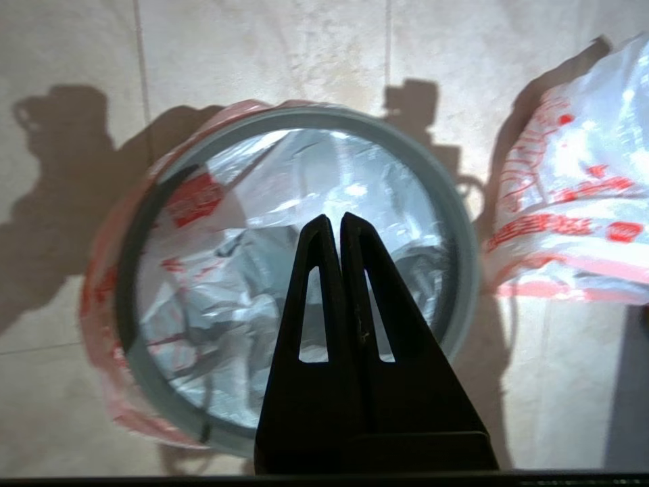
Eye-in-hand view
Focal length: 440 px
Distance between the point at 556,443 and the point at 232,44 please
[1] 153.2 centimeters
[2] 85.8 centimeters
[2]
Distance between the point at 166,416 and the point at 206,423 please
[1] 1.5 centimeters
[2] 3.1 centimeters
[2]
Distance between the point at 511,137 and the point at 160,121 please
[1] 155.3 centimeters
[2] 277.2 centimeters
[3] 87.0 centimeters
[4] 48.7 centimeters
[4]
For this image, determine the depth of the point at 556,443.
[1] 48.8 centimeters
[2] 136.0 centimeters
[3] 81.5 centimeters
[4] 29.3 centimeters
[3]
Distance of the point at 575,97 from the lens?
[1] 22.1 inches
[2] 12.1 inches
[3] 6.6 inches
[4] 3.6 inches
[1]
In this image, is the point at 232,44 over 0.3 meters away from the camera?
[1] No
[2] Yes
[2]
